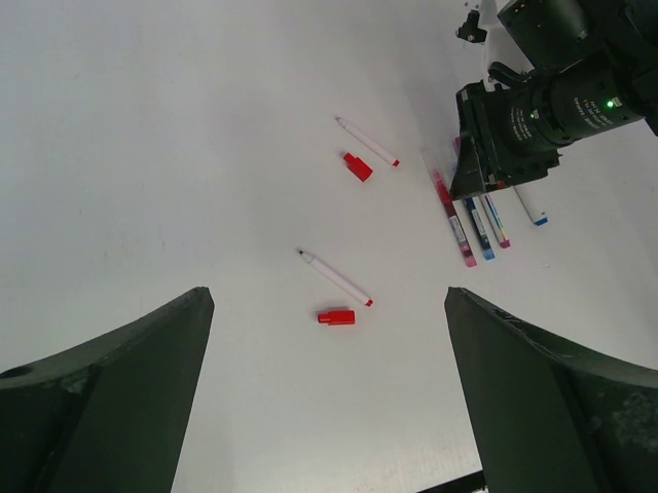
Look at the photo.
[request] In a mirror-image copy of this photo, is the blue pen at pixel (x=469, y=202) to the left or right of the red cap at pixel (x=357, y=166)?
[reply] Left.
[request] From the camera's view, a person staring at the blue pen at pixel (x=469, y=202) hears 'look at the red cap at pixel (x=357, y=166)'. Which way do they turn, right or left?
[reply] Left.
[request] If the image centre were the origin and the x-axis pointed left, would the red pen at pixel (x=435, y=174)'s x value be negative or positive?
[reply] Negative.
